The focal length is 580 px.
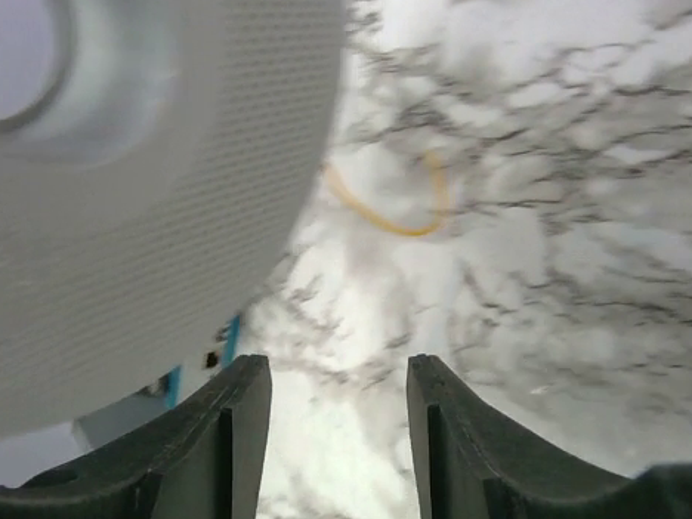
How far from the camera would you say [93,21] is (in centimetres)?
14.4

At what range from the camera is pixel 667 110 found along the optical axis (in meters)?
0.182

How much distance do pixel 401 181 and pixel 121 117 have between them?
0.495 feet

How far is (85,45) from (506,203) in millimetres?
155

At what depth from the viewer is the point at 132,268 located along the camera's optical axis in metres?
0.160

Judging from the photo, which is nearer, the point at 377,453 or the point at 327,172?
the point at 377,453

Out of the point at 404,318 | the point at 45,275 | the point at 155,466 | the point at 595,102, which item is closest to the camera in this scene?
the point at 155,466

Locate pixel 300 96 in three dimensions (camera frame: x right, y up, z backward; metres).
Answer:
(-0.014, 0.051, -0.188)

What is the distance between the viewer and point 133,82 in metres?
0.152

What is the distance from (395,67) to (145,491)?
0.257 meters

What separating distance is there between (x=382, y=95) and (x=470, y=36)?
58mm

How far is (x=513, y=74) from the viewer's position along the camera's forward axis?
0.231 metres

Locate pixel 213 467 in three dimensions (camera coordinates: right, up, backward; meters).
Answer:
(-0.021, -0.034, -0.093)

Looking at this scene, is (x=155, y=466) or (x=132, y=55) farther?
(x=132, y=55)

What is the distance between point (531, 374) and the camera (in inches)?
8.37

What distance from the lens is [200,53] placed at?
0.511ft

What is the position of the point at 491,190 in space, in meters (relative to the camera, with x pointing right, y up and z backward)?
(0.059, 0.028, -0.235)

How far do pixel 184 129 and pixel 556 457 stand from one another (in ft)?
0.421

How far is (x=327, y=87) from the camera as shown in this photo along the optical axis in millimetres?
195

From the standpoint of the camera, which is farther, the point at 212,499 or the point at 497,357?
the point at 497,357

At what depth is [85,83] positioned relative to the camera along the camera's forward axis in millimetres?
148

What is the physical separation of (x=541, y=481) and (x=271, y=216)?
0.141m

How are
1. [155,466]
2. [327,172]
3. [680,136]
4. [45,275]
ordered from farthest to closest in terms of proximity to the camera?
1. [327,172]
2. [680,136]
3. [45,275]
4. [155,466]
